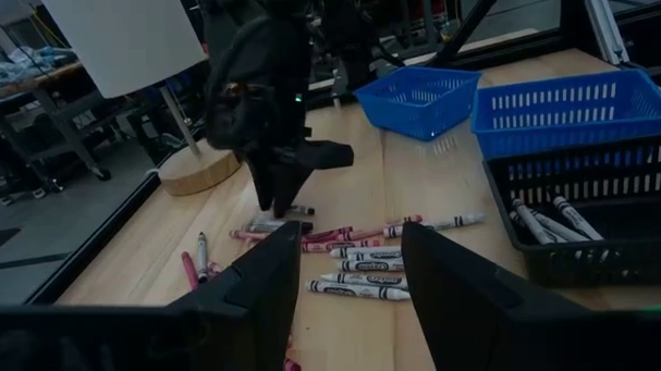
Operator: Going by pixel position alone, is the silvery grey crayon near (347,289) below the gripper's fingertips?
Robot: Yes.
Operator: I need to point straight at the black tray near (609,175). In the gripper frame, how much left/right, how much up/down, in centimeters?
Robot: 22.3 cm right, 4.0 cm down.
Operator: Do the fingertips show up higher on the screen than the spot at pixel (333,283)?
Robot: Yes.
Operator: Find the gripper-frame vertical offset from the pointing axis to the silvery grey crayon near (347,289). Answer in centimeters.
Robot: 12.9 cm down.
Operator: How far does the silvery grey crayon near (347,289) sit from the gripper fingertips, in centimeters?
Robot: ~19.4 cm.
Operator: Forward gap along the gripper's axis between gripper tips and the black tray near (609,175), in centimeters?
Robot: ~17.3 cm.
